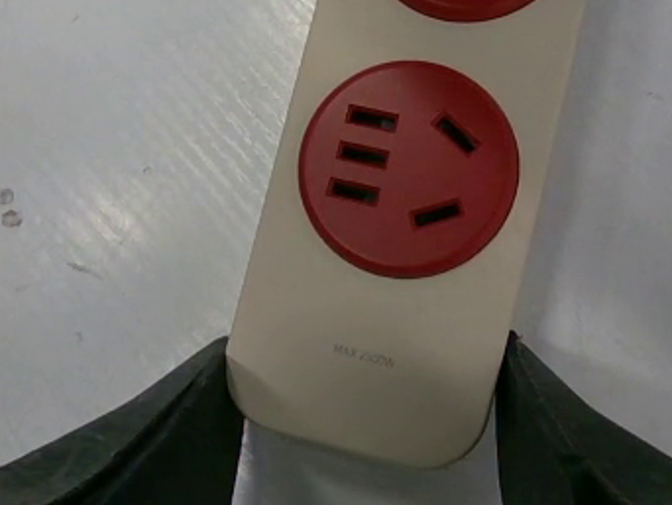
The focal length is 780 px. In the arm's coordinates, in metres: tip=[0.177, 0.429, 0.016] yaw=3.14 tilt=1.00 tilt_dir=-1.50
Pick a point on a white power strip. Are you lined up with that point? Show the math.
White power strip: at (364, 362)
Spot straight below the gripper: (367, 361)
Error right in the image ≈ 0.003 m
Error up in the image ≈ 0.000 m
Image right, in the arm's axes = (cos(yaw), sin(yaw)) = (cos(3.14), sin(3.14)) = (-1.000, 0.002)
Image up, in the arm's axes = (-sin(yaw), cos(yaw)) = (-0.002, -1.000)
Move = error right × image right + error up × image up = 0.003 × (-1.000, 0.002) + 0.000 × (-0.002, -1.000) = (-0.003, 0.000) m
Target = tip + move = (0.177, 0.429) + (-0.003, 0.000) = (0.174, 0.429) m
Length of the move = √((-0.003)² + 0.000²) = 0.003 m
Lined up (within 0.02 m)? 0.003 < 0.02, so yes
